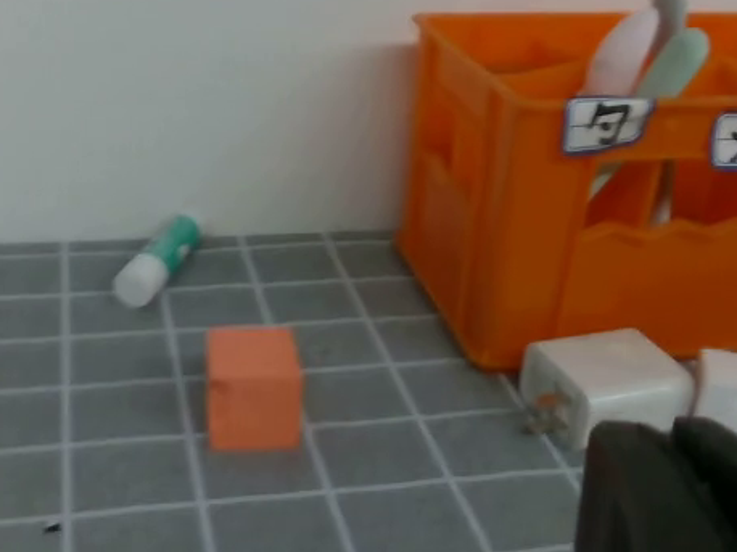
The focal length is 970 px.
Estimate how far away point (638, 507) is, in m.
0.089
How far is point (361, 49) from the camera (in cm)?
54.7
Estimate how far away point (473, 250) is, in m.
0.460
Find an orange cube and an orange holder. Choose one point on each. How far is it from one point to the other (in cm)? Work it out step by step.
Orange cube: pixel (251, 361), depth ≈ 40.1 cm
Orange holder: pixel (523, 261), depth ≈ 43.9 cm
Offset across the image ≈ 12.8 cm
Depth offset = 43.9 - 40.1 = 3.8 cm
Total distance = √(offset across the image² + depth offset²) = √(12.8² + 3.8²) = 13.4 cm
